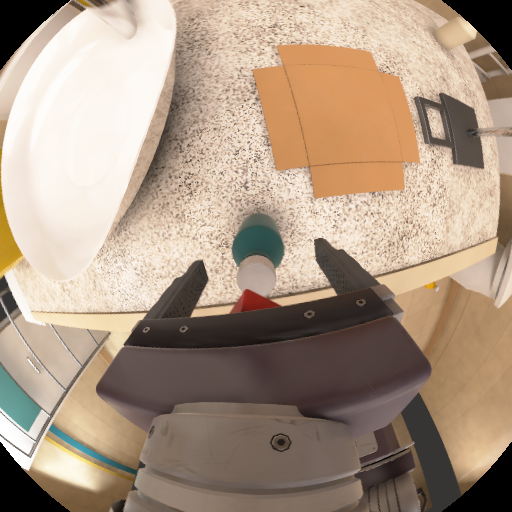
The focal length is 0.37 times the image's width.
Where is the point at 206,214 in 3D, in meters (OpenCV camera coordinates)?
(-0.078, -0.066, 0.290)

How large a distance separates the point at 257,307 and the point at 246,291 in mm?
12

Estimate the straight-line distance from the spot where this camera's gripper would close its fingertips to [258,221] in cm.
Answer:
5.7

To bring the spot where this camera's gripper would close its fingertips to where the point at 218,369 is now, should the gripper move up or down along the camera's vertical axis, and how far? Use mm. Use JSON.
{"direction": "down", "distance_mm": 29}

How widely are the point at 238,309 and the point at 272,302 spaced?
0.022 m

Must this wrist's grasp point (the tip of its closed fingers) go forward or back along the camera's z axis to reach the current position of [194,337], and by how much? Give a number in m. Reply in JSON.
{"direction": "back", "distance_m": 0.120}

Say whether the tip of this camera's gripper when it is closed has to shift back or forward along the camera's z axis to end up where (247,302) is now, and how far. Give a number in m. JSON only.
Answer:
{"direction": "back", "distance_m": 0.091}

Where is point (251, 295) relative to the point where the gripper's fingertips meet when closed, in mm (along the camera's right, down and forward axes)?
(-6, 17, -84)

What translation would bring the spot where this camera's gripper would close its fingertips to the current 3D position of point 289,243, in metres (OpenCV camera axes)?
(0.051, -0.025, 0.118)

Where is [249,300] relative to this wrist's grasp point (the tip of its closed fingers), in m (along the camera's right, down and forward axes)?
(-0.006, 0.019, -0.089)

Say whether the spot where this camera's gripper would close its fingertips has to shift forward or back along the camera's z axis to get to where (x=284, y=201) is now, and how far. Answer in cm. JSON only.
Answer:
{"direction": "forward", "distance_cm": 9.4}

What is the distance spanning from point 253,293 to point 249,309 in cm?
1.6

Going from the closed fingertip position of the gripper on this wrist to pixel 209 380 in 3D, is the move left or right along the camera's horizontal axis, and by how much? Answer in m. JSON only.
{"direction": "left", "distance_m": 0.016}

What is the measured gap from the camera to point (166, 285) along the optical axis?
1.122 ft

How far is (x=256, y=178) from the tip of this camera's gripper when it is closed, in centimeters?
14.6

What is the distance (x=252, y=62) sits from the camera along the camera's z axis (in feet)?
0.630

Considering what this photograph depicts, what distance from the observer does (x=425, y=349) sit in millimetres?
1675

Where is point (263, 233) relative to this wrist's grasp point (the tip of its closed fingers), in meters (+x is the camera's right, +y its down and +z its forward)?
(0.005, -0.027, 0.008)

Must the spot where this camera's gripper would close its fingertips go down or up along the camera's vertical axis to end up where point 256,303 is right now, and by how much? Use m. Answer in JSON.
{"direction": "down", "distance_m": 0.021}

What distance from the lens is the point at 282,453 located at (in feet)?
0.067
